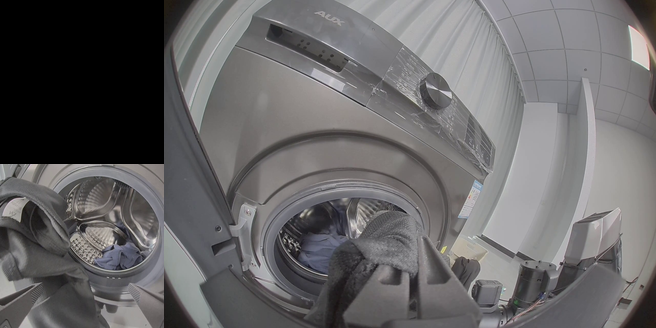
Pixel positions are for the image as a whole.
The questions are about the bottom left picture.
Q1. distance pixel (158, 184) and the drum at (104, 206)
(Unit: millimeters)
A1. Roughly 335 mm

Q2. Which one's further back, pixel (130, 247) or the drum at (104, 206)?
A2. The drum at (104, 206)

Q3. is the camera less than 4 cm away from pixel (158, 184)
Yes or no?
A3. No

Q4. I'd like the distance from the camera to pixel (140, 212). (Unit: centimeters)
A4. Roughly 35.1 cm

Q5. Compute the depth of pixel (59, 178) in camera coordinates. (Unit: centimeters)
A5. Roughly 15.7 cm

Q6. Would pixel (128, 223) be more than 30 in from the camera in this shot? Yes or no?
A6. No

